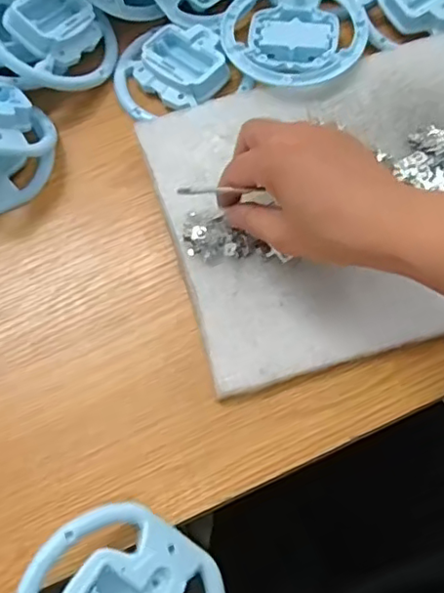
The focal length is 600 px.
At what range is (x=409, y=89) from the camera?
41.9 centimetres

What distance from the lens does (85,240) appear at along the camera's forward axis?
0.401 metres

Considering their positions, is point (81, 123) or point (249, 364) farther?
point (81, 123)

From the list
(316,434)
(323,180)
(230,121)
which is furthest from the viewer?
(230,121)

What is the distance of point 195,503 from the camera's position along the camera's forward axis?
332 mm

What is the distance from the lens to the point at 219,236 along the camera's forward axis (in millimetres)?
382

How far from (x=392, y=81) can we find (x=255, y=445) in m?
0.269

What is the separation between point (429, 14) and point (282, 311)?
24.7 centimetres

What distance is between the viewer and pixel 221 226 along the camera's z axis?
0.383 metres

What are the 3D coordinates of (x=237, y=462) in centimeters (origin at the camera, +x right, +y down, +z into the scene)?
(0.9, 9.2, 33.8)

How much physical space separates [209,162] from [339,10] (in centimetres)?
16.0

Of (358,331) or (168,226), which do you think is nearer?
(358,331)

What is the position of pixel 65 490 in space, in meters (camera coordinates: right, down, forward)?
(-0.086, 0.107, 0.337)

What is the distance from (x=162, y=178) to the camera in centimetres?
40.5

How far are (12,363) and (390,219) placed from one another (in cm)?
23.6

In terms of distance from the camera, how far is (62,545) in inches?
11.83

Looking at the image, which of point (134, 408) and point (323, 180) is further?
point (134, 408)

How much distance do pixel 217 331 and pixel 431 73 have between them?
24.1cm

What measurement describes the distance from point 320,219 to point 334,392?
0.357ft

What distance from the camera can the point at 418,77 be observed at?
0.420m

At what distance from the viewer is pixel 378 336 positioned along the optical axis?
354mm

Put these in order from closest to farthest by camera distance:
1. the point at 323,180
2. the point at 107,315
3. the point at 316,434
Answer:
the point at 323,180 → the point at 316,434 → the point at 107,315

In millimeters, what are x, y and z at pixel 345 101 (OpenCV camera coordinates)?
(87, -137, 419)
